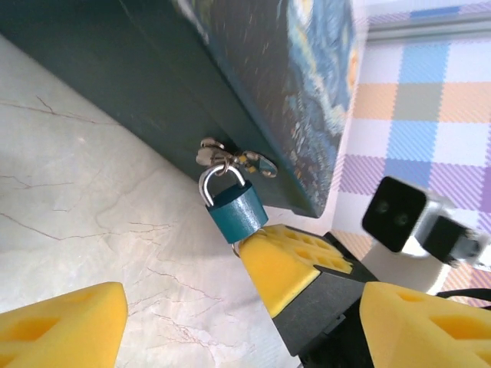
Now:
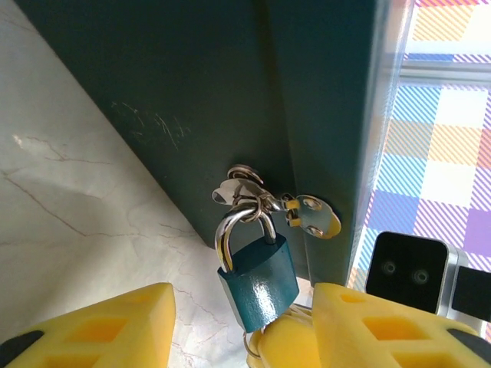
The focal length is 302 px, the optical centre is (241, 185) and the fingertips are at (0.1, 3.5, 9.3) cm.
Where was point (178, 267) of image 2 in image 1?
[156, 255]
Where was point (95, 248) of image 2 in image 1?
[67, 249]
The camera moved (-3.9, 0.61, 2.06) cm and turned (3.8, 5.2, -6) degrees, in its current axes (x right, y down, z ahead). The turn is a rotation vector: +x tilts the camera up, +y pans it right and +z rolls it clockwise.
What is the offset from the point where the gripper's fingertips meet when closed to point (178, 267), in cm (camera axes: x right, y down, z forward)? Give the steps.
In image 1: (156, 255)
Lens distortion: small
Corrected for the turn = (156, 255) rotated by (-3.8, -5.2, 6) degrees = (115, 268)
Shift in x = 115 - 178 = -63 px
Pixels from centre = 115 - 241 = -126 px
Depth = (focal length · move right - pixels from centre · move ahead) / shift = (302 · (-3.9) - (-126) · 2.06) / (-63) = (-1177.8 - (-259.56)) / (-63) = -918.24 / (-63) = 14.6 cm
Right of the camera = (x - centre x) · depth / focal length = (178 - 241) · 14.6 / 302 = -3.0 cm
Down from the camera = (y - centre y) · depth / focal length = (267 - 185) · 14.6 / 302 = 4.0 cm
Offset = (right, down, depth) - fingertips = (-3.0, 4.0, 14.6) - (0.1, 3.5, 9.3) = (-3.1, 0.5, 5.3) cm
Between the fingers? no
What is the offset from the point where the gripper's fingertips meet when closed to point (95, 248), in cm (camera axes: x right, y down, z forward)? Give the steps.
In image 1: (67, 249)
Lens distortion: small
Corrected for the turn = (67, 249) rotated by (-3.8, -5.2, 6) degrees = (18, 253)
Shift in x = 18 - 95 = -77 px
Pixels from centre = 18 - 241 = -223 px
Depth = (focal length · move right - pixels from centre · move ahead) / shift = (302 · (-3.9) - (-223) · 2.06) / (-77) = (-1177.8 - (-459.38)) / (-77) = -718.42 / (-77) = 9.3 cm
Right of the camera = (x - centre x) · depth / focal length = (95 - 241) · 9.3 / 302 = -4.5 cm
Down from the camera = (y - centre y) · depth / focal length = (248 - 185) · 9.3 / 302 = 1.9 cm
Offset = (right, down, depth) - fingertips = (-4.5, 1.9, 9.3) - (0.1, 3.5, 9.3) = (-4.6, -1.6, 0.0) cm
Between the fingers? maybe
